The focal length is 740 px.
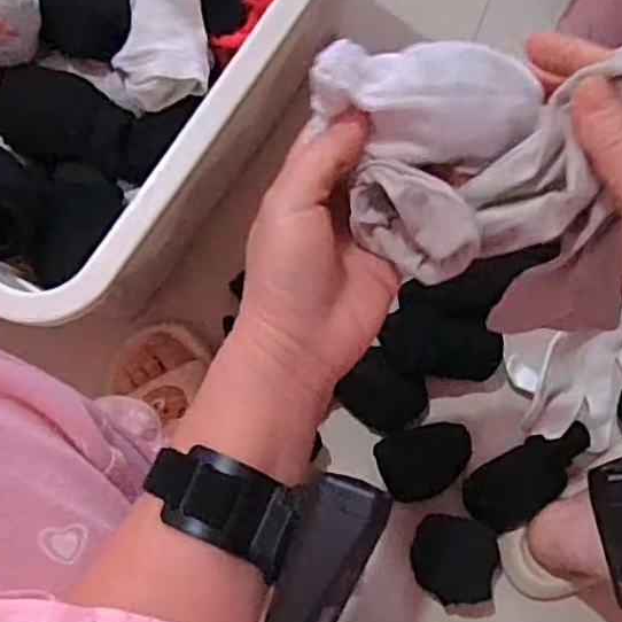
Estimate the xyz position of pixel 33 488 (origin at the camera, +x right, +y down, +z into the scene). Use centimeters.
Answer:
(-11.9, 7.6, 30.8)

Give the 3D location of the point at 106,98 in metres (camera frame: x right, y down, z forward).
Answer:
(-0.158, -0.162, 0.584)

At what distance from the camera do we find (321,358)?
33.4 cm

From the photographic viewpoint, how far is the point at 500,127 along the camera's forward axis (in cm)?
34.5

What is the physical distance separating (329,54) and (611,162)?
0.413 ft

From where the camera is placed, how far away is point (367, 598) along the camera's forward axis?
693mm

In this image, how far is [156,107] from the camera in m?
0.575

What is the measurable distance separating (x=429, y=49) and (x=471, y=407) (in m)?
0.443

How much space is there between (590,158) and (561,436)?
43.8 cm

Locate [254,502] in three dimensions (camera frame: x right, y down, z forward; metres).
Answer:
(-0.024, 0.081, 0.305)

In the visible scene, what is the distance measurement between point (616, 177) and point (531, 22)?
0.555 m

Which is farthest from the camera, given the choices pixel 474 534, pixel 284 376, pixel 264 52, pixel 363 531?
pixel 474 534

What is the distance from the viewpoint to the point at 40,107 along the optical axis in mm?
571

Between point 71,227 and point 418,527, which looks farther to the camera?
point 418,527

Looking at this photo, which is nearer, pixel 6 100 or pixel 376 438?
pixel 6 100

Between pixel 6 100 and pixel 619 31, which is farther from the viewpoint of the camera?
pixel 619 31

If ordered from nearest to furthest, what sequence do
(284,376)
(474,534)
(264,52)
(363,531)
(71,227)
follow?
(363,531) → (284,376) → (264,52) → (71,227) → (474,534)

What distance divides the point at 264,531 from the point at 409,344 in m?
0.411

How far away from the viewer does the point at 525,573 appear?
2.239ft

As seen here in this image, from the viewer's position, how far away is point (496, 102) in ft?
1.106

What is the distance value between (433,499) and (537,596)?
0.132 metres

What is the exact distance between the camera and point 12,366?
325mm

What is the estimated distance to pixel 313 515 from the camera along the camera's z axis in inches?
11.86
